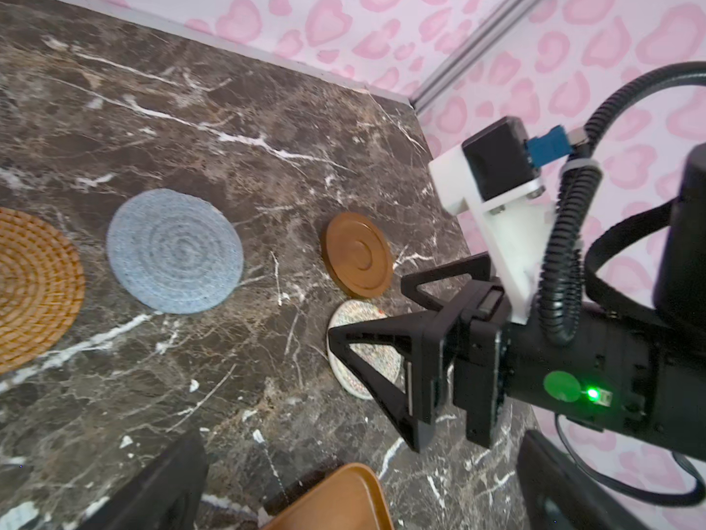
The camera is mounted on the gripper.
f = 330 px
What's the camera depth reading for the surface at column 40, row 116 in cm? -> 26
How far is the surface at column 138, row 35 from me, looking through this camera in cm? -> 34
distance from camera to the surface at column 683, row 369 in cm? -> 13
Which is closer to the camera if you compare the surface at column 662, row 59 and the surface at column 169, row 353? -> surface at column 169, row 353
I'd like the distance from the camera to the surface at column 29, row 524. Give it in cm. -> 19
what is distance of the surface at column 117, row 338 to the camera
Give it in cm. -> 25
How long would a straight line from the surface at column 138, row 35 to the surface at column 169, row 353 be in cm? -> 31
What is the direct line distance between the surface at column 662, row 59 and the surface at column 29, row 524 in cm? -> 79
